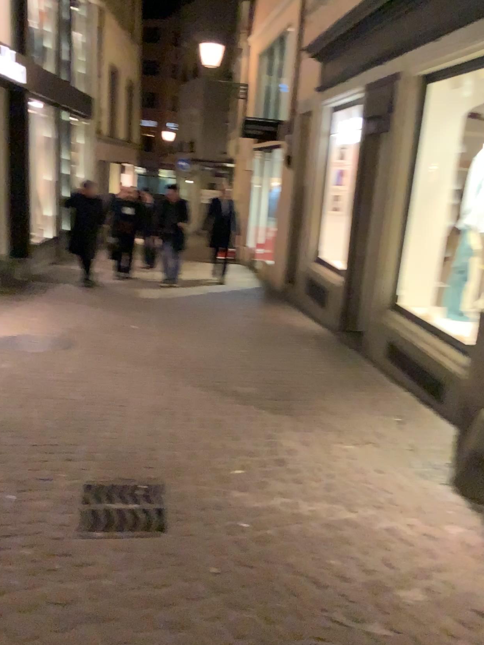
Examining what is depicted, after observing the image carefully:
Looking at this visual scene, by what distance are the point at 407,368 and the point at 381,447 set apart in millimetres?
1238

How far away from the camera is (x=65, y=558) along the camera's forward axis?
2.32m

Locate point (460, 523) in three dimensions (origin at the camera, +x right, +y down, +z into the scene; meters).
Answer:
(0.94, 0.87, 2.66)

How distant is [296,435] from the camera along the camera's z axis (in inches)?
144

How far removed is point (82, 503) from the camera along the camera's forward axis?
9.03 feet

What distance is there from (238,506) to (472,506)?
1.06 metres

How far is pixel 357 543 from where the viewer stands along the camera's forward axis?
2.48m

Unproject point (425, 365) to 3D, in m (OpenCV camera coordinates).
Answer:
(1.28, 0.30, 4.34)

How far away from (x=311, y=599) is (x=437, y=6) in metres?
3.96

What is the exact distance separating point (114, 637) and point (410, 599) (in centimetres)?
100

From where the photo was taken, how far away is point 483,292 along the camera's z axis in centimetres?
356

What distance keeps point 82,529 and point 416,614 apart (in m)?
1.33

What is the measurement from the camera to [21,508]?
2650 mm

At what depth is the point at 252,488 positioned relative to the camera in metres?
2.97

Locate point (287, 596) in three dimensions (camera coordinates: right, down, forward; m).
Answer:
(0.16, 0.95, 2.14)

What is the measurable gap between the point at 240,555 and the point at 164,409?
5.72 feet

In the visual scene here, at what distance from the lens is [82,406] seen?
3.95 m

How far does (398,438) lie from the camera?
3.61 meters
